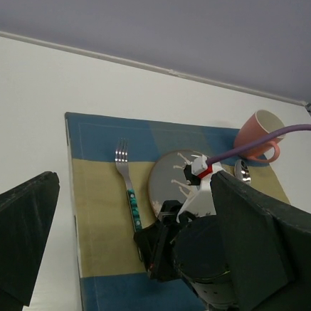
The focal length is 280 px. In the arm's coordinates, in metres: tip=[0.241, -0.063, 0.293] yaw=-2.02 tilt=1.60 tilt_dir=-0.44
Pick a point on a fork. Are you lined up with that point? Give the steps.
Fork: at (128, 183)
Where the gripper would land if it went straight down: (64, 293)
Gap right in the picture ≈ 0.076 m
Gap up in the picture ≈ 0.181 m
Picture right, in the arm's axes = (cos(yaw), sin(yaw)) = (cos(-2.02), sin(-2.02)) = (-0.434, -0.901)
Picture up, in the arm's axes = (-sin(yaw), cos(yaw)) = (0.901, -0.434)
Move = gap right × picture right + gap up × picture up = 0.076 × (-0.434, -0.901) + 0.181 × (0.901, -0.434) = (0.130, -0.147) m
New position = tip + move = (0.241, -0.063) + (0.130, -0.147) = (0.371, -0.210) m
Distance to move = √(0.130² + (-0.147)²) = 0.196 m
Lined up (within 0.02 m)? 0.196 ≥ 0.02, so no
